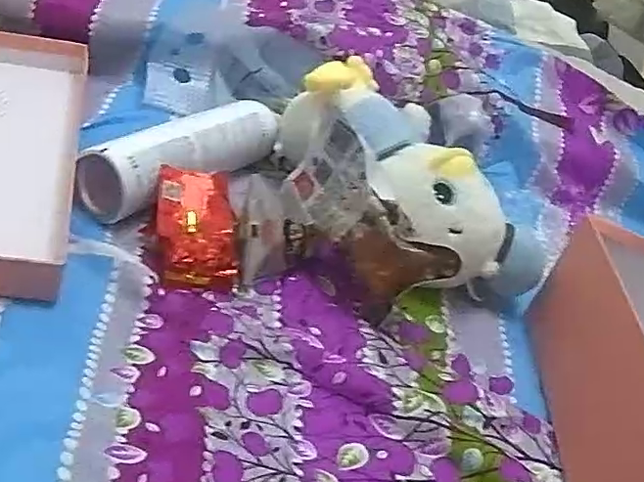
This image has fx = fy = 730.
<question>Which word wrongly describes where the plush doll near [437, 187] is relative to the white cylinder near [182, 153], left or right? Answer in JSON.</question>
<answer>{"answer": "left"}</answer>
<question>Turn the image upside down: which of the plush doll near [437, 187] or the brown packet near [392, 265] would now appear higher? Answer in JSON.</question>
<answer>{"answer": "the brown packet"}</answer>
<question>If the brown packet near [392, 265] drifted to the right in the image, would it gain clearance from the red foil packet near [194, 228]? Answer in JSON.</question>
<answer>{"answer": "yes"}</answer>
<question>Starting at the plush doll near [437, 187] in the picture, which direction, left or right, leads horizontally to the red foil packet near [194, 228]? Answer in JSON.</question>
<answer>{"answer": "left"}</answer>
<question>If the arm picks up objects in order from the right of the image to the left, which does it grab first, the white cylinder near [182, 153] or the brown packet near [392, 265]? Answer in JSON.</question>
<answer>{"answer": "the brown packet"}</answer>
